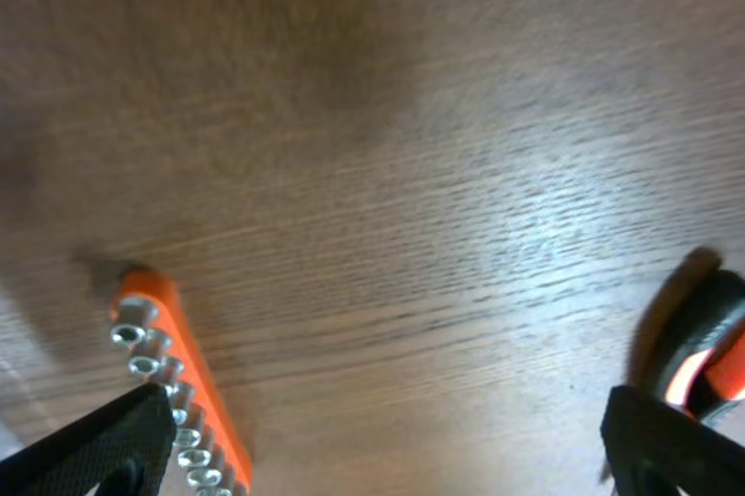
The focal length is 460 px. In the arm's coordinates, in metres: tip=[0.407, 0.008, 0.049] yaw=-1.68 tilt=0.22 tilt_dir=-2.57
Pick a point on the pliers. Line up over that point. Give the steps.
Pliers: at (744, 339)
Going straight down, the gripper lands at: (360, 248)
Offset right in the picture ~ 0.152 m
Offset up in the picture ~ -0.051 m
Picture right, in the arm's axes = (cos(yaw), sin(yaw)) = (cos(-1.68), sin(-1.68)) = (-0.109, -0.994)
Picture up, in the arm's axes = (-sin(yaw), cos(yaw)) = (0.994, -0.109)
Move = offset right * picture right + offset up * picture up = 0.152 * (-0.109, -0.994) + (-0.051) * (0.994, -0.109) = (-0.067, -0.146) m
New position = tip + move = (0.407, 0.008) + (-0.067, -0.146) = (0.340, -0.138) m
Length of the move = sqrt((-0.067)**2 + (-0.146)**2) = 0.161 m
Already lined up (within 0.02 m)? 0.161 >= 0.02, so no
